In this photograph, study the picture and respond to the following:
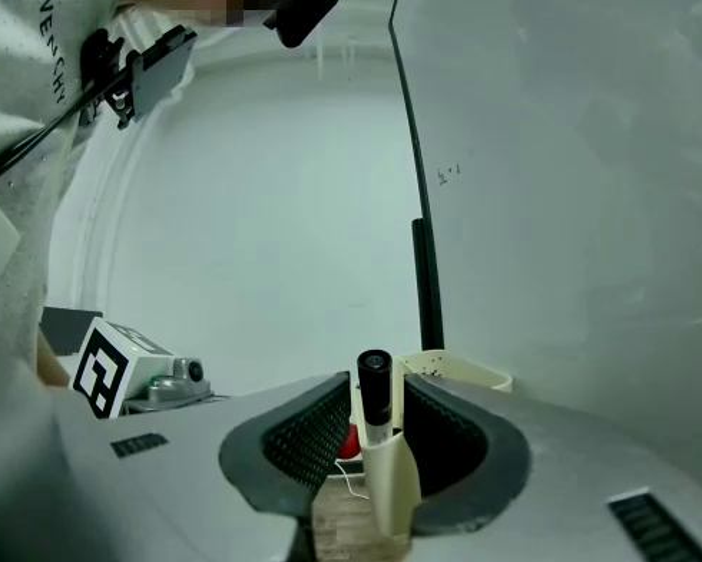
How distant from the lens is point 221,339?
1.35 m

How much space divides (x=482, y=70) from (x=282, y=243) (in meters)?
1.42

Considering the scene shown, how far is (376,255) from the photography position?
1.44 m

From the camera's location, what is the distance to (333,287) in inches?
55.12

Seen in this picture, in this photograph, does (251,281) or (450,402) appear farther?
(251,281)

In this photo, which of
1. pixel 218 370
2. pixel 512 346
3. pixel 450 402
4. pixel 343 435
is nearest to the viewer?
pixel 450 402

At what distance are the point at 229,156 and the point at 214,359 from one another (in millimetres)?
1513

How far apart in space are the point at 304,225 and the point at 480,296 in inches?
54.68

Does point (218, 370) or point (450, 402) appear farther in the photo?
point (218, 370)

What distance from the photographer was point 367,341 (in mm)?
1377

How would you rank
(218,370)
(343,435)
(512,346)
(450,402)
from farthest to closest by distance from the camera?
(218,370)
(512,346)
(343,435)
(450,402)

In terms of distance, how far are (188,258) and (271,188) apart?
0.79 m

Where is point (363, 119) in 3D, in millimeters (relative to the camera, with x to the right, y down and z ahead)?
(79, -1357, 1543)

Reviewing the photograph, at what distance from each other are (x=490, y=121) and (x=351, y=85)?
89.17 inches

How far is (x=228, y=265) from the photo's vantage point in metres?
1.39

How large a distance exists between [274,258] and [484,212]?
1396 millimetres

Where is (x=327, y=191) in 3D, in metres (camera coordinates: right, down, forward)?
(-0.176, -0.635, 1.464)

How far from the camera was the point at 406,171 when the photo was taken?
1504 mm

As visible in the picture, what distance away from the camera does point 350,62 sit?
164.2 cm

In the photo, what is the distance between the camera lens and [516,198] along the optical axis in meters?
0.12

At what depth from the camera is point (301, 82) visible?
1588 millimetres

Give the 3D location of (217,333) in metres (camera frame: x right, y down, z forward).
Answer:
(-0.901, 0.360, 1.349)
